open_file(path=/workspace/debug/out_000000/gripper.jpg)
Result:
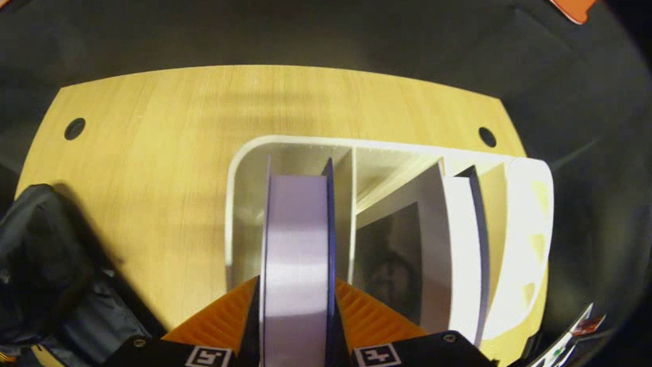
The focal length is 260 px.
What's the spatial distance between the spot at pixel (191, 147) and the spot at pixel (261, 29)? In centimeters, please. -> 24 centimetres.
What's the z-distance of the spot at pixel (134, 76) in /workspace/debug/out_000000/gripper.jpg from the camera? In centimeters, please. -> 37 centimetres.
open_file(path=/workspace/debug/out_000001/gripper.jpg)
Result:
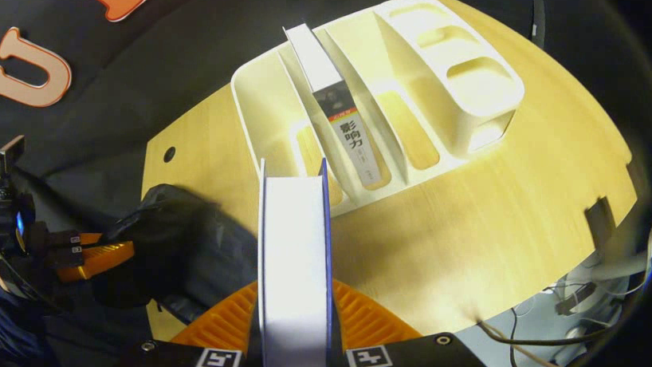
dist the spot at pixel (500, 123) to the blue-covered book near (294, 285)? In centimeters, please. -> 37 centimetres.
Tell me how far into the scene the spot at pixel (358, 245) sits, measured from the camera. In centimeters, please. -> 38 centimetres.
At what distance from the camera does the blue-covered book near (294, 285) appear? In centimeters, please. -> 12 centimetres.
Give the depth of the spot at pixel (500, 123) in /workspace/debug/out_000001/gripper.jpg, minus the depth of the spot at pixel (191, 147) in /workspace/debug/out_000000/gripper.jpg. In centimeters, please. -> -5 centimetres.
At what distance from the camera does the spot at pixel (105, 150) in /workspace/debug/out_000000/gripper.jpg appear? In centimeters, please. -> 31 centimetres.
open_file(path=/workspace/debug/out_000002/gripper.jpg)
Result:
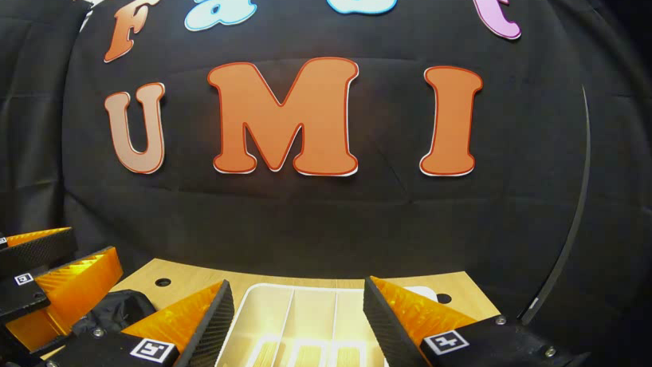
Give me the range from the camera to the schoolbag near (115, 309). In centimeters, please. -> 39 centimetres.
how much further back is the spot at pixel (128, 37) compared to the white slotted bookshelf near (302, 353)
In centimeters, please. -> 8 centimetres.
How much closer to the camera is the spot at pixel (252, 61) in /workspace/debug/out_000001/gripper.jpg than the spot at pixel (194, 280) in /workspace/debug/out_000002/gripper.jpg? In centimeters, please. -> 36 centimetres.
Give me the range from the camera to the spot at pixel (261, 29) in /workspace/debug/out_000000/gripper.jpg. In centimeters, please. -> 32 centimetres.
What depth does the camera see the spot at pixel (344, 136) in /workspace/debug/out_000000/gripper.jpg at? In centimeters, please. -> 41 centimetres.
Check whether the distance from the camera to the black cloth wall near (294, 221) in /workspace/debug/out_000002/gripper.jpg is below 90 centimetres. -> Yep.
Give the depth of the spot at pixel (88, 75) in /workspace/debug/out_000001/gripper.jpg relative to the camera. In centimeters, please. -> 38 centimetres.
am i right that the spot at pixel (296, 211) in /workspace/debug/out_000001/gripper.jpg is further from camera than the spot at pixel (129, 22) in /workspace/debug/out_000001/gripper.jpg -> Nope.
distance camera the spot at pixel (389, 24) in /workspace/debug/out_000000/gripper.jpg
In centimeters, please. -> 31 centimetres.
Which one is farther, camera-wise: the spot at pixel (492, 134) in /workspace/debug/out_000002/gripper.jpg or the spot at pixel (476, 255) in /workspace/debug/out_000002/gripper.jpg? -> The spot at pixel (476, 255) in /workspace/debug/out_000002/gripper.jpg.
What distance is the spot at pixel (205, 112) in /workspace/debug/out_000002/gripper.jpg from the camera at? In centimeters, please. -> 60 centimetres.
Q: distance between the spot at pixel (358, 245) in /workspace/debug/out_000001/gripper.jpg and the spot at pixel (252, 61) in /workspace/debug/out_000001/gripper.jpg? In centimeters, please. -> 36 centimetres.
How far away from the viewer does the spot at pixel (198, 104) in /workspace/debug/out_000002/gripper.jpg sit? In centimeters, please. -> 59 centimetres.
